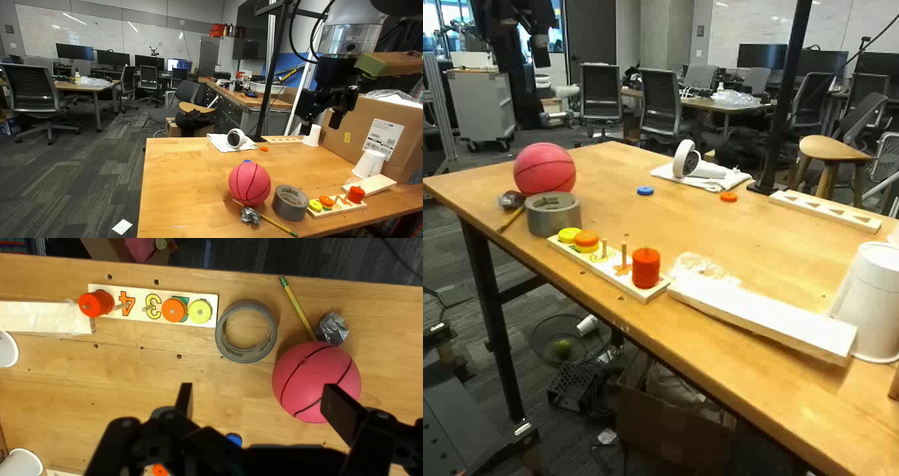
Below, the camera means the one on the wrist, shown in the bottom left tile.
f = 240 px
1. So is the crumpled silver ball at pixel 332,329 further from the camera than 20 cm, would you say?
Yes
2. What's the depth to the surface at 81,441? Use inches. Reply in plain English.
The estimated depth of the surface at 81,441 from the camera is 21.8 in.
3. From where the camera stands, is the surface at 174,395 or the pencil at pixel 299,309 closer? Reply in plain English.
Depth-wise, of the surface at 174,395 and the pencil at pixel 299,309, the nearer is the pencil at pixel 299,309.
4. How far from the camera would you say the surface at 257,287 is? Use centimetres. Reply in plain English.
The surface at 257,287 has a depth from the camera of 37.3 cm.
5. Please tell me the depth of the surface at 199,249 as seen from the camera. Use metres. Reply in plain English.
The surface at 199,249 lies at roughly 1.240 m from the camera.
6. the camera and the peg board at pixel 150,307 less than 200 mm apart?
No
